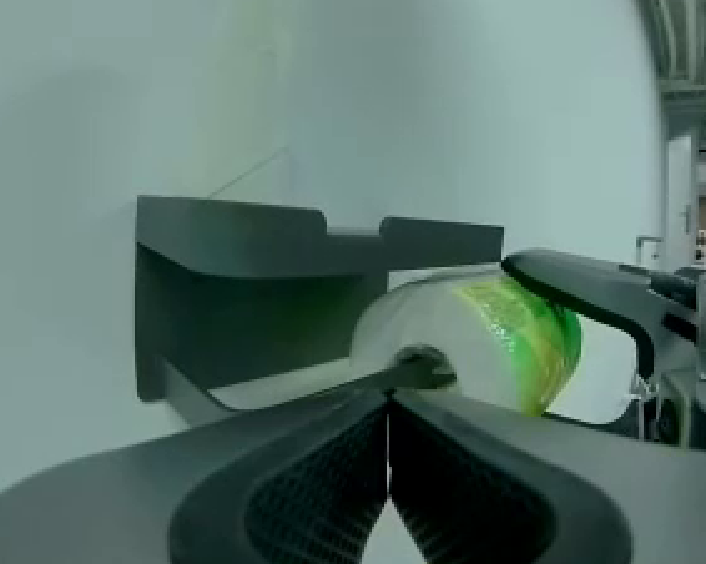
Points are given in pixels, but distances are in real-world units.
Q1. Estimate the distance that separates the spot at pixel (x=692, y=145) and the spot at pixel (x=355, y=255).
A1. 507.6 centimeters

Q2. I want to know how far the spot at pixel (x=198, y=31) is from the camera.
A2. 15.1 centimeters

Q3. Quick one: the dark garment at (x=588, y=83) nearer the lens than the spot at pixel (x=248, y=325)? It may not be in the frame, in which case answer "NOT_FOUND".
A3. NOT_FOUND

